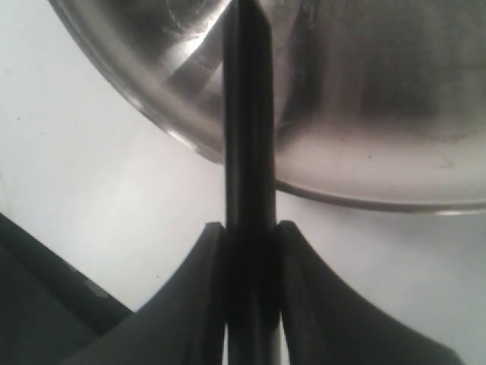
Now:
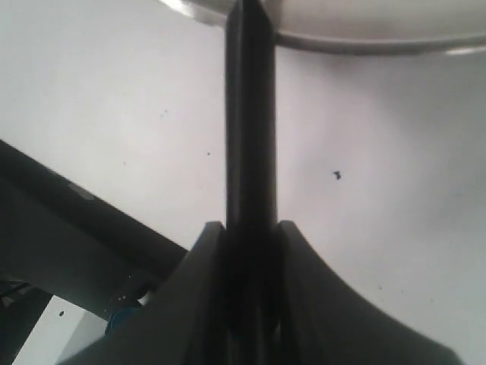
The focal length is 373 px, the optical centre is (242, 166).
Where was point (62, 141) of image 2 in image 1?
[103, 258]
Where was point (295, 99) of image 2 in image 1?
[316, 241]
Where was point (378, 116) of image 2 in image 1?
[388, 263]
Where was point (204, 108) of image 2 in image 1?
hidden
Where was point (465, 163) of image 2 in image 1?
[466, 310]
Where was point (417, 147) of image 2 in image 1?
[423, 292]
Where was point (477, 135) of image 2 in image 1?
[474, 287]
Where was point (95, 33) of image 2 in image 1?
[151, 175]
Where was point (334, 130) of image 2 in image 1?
[351, 271]
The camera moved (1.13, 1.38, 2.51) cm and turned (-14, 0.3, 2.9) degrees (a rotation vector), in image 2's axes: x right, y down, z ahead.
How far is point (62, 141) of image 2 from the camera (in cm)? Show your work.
Match in image 1: (103, 258)
Lens distortion: small
Corrected for the turn = (103, 258) rotated by (14, -0.3, -2.9) degrees = (108, 172)
Shift in x = 108 − 62 = 46 px
Pixels from centre = 108 − 242 = -134 px
Depth = (focal length × move right − pixels from centre × move ahead) / shift = (373 × 1.13 − (-134) × 2.51) / 46 = (421.49 − (-336.34)) / 46 = 757.83 / 46 = 16.5 cm
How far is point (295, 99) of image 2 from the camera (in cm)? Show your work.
Match in image 1: (316, 241)
Lens distortion: small
Corrected for the turn = (316, 241) rotated by (14, -0.3, -2.9) degrees = (314, 145)
Shift in y = 145 − 99 = 46 px
Pixels from centre = 145 − 166 = -21 px
Depth = (focal length × move down − pixels from centre × move ahead) / shift = (373 × 1.38 − (-21) × 2.51) / 46 = (514.74 − (-52.71)) / 46 = 567.45 / 46 = 12.3 cm
